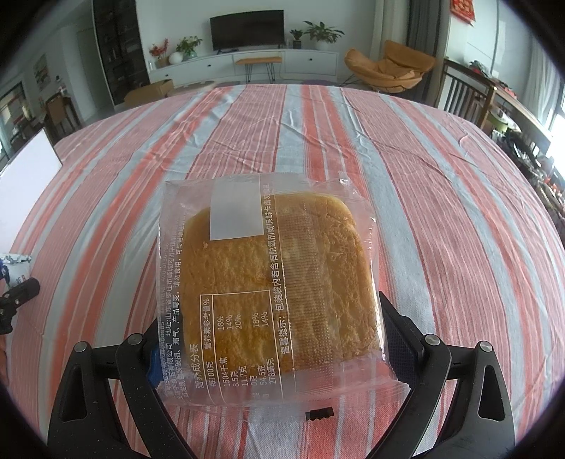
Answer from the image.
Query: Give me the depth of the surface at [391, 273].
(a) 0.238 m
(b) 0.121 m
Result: b
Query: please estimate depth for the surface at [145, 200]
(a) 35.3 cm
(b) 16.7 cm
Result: b
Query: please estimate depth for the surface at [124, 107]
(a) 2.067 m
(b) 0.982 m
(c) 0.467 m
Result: a
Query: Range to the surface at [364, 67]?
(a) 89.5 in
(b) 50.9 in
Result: b
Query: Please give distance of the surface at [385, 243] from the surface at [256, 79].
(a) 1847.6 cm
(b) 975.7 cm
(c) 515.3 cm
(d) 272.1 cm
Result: d
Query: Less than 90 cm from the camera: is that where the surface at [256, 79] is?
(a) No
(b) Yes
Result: a
